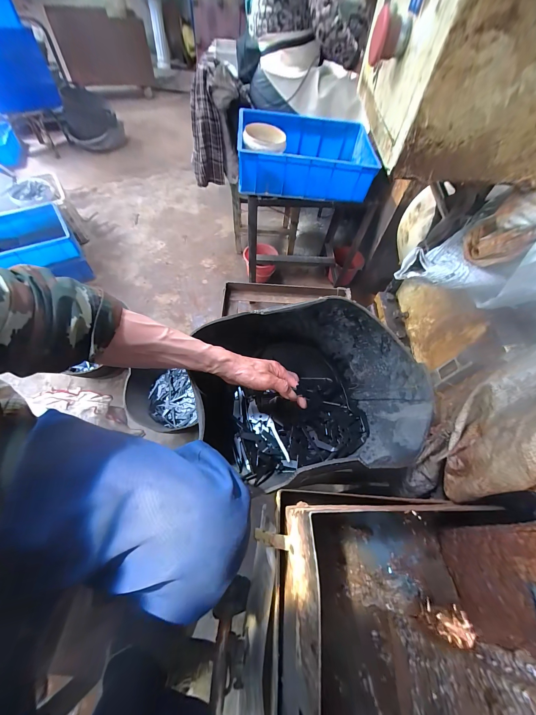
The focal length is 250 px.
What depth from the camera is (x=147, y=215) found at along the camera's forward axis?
2.276 m

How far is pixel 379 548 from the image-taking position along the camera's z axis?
40.8cm

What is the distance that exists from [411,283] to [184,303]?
1365 mm

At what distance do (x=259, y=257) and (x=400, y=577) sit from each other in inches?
57.55

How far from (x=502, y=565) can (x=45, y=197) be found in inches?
101.71

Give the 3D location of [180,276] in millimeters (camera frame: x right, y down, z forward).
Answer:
(-597, -551, 1729)

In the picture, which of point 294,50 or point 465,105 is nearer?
point 465,105

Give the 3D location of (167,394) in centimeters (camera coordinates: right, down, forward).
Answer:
(-47.0, 17.0, 118.3)

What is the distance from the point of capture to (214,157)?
1314mm

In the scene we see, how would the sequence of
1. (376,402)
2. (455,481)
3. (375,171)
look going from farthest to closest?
(375,171) → (376,402) → (455,481)

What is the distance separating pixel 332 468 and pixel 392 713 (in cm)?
29.1

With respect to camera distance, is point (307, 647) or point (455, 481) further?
point (455, 481)

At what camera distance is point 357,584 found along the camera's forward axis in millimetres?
370

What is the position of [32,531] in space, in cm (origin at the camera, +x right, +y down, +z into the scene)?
(-21.2, 15.6, 22.8)

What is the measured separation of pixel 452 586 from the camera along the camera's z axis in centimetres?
40.2

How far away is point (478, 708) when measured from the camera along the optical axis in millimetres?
247

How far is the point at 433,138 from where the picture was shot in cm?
24.9

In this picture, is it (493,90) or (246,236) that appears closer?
(493,90)

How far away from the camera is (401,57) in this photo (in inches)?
10.55

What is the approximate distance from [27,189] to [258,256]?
157.7cm

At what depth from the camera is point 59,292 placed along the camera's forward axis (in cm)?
26.8

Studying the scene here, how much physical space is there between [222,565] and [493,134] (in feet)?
1.556

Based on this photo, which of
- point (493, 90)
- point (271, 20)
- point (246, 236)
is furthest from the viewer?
point (246, 236)
